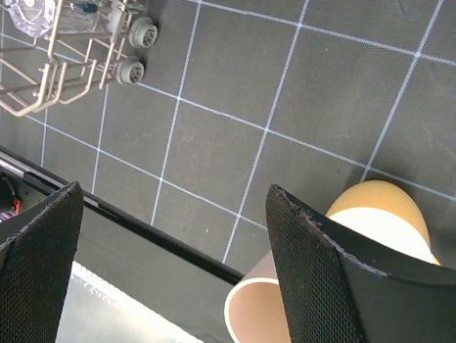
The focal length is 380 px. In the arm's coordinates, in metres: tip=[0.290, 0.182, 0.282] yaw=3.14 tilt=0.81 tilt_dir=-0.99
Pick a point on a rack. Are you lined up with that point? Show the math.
Rack: at (63, 80)
Going straight down, the gripper lands at: (313, 110)
Offset right in the image ≈ -0.195 m
Offset up in the image ≈ 0.029 m
Image right, in the arm's axes = (cos(yaw), sin(yaw)) = (cos(3.14), sin(3.14)) = (-1.000, 0.002)
Image up, in the arm's axes = (-sin(yaw), cos(yaw)) = (-0.002, -1.000)
Move = offset right × image right + offset up × image up = -0.195 × (-1.000, 0.002) + 0.029 × (-0.002, -1.000) = (0.195, -0.029) m
New position = tip + move = (0.290, 0.182) + (0.195, -0.029) = (0.485, 0.153) m
Length of the move = √(0.195² + (-0.029)²) = 0.197 m
Lined up (within 0.02 m)? 0.197 ≥ 0.02, so no
